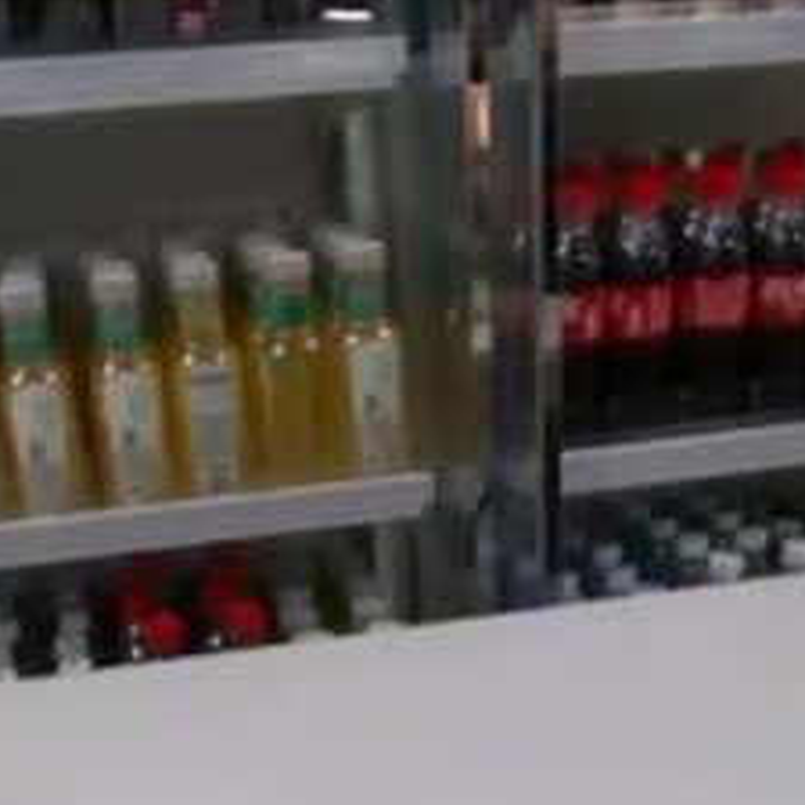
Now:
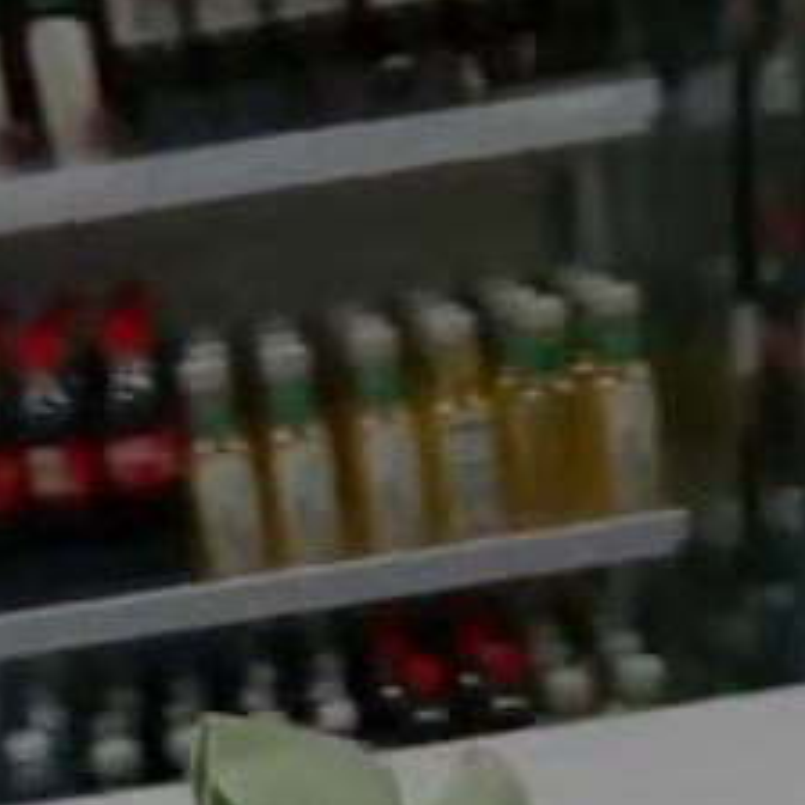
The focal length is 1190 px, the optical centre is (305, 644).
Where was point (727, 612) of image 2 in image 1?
[474, 580]
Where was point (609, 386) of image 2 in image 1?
[354, 345]
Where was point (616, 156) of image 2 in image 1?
[378, 120]
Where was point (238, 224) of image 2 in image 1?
out of view
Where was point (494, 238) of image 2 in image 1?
[259, 197]
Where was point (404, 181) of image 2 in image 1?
[167, 130]
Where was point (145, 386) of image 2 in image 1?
out of view
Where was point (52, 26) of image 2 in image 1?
out of view
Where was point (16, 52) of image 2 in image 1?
out of view
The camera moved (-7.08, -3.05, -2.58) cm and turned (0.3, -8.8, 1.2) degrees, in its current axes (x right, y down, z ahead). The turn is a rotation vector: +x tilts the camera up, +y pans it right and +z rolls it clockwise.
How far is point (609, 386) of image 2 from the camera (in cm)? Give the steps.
In image 1: (354, 345)
Lens distortion: small
Without the rotation = (354, 345) rotated by (-0.3, 8.8, -1.2) degrees = (533, 343)
Shift in x = 533 - 609 = -76 px
Pixels from centre = 533 - 305 = 228 px
Depth = (focal length * move right - pixels from centre * move ahead) / shift = (1190 * (-7.08) - 228 * (-2.58)) / (-76) = (-8425.2 - (-588.24)) / (-76) = -7836.96 / (-76) = 103.1 cm
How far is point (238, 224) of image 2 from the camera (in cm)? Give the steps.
In image 1: out of view, so can't triangulate
Depth by eye: about 127.3 cm
